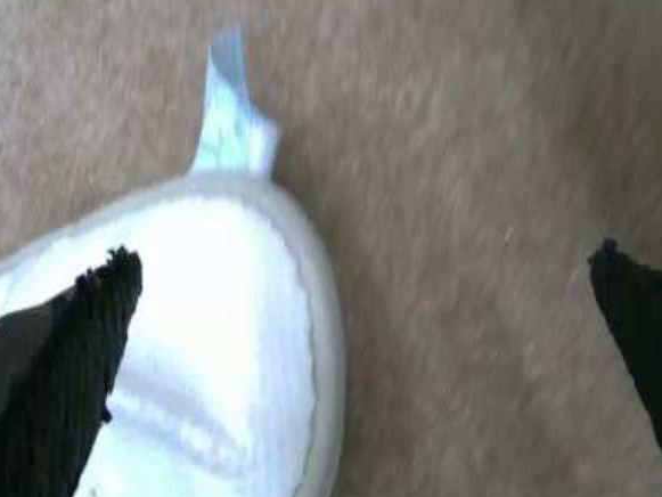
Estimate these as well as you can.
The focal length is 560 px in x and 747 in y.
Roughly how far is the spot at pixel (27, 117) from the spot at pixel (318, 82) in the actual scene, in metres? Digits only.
0.154

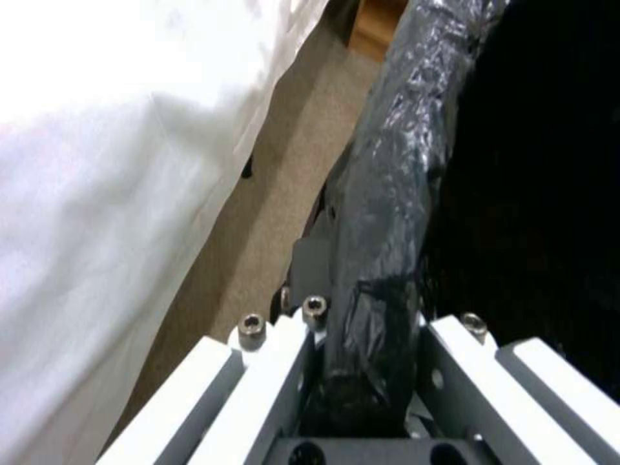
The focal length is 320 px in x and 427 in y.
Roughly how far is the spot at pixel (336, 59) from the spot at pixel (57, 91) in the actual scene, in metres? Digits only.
1.051

